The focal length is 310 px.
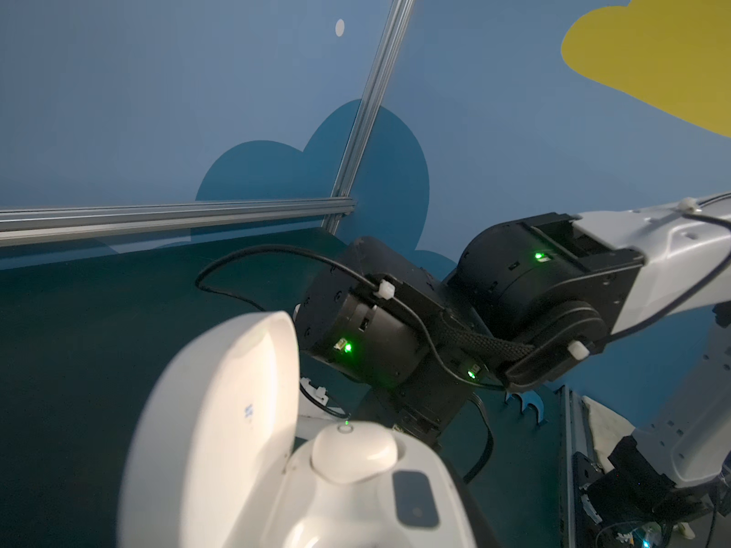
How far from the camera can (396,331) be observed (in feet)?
0.527

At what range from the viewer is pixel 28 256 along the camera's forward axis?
38.7cm

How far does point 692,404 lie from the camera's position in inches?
13.31

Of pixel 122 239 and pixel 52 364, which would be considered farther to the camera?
pixel 122 239

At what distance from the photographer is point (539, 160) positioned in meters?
0.649

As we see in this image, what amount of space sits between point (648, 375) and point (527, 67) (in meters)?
0.614

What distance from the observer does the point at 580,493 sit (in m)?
0.437

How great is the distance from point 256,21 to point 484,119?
454mm

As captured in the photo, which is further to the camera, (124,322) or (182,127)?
(182,127)

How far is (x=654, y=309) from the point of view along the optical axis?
0.606 feet

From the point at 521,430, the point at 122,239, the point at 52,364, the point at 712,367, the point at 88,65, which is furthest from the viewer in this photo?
the point at 521,430

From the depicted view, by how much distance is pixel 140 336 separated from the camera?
1.215 feet

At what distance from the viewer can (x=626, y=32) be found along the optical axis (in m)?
0.557

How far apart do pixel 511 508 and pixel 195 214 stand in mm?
611

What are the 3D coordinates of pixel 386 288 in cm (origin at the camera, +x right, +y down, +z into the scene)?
(1.0, 0.8, 14.8)

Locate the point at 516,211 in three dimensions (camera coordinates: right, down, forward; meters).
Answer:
(0.324, -0.122, 0.687)

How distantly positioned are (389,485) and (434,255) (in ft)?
2.474

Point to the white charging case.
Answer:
[220, 427]
